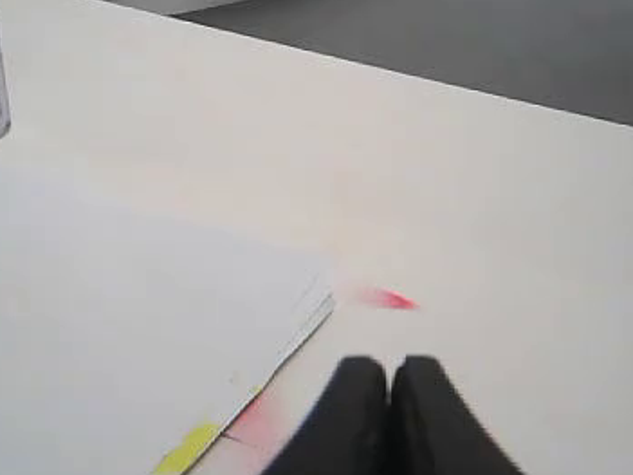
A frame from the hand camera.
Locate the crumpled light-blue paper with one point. Not in this picture
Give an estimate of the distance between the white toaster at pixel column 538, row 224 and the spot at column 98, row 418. Not in frame
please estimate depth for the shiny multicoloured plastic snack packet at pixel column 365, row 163 Not in the image
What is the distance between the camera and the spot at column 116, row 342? 0.427 meters
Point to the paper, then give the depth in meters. column 18, row 365, 0.409 meters
